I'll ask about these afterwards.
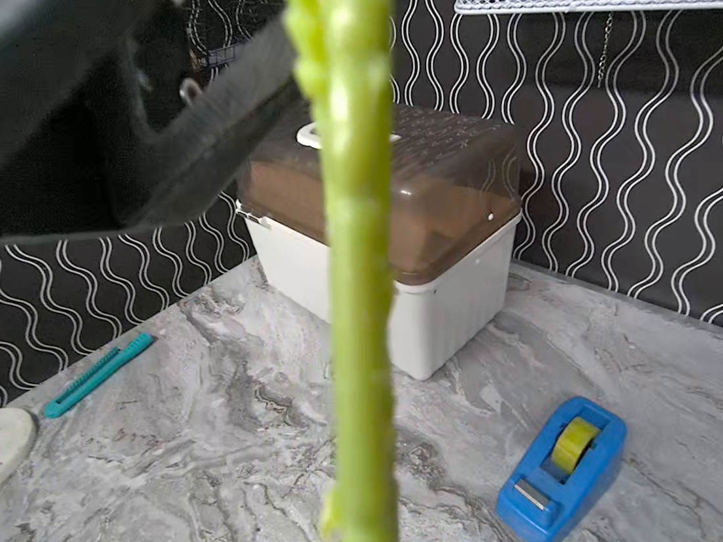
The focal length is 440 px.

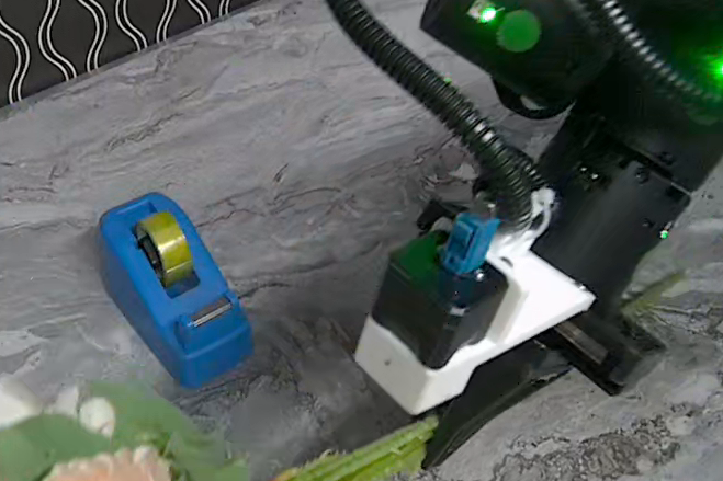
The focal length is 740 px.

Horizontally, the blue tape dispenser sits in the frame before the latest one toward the right.
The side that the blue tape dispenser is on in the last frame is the left.
